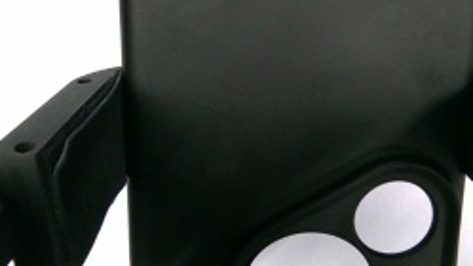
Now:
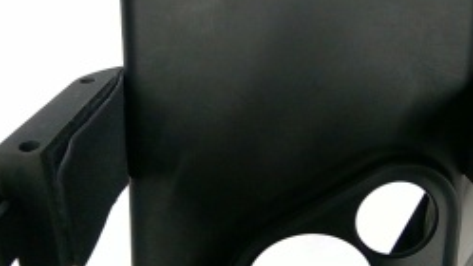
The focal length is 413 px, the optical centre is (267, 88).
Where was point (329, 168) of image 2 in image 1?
moved
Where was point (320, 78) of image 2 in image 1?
moved
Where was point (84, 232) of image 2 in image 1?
on the gripper
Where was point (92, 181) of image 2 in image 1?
on the gripper
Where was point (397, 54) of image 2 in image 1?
moved
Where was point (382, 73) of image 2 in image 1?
moved
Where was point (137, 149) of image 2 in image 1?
on the gripper
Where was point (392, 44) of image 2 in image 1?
moved
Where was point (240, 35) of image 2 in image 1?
moved
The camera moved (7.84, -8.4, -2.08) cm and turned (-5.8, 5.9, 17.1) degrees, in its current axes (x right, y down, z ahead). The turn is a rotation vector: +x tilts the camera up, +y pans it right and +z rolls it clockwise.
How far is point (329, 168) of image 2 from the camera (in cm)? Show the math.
Same point in image 1: it moved, so can't triangulate
Depth by eye: about 8.6 cm
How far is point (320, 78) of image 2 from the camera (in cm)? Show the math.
Same point in image 1: it moved, so can't triangulate
Depth by eye: about 8.2 cm
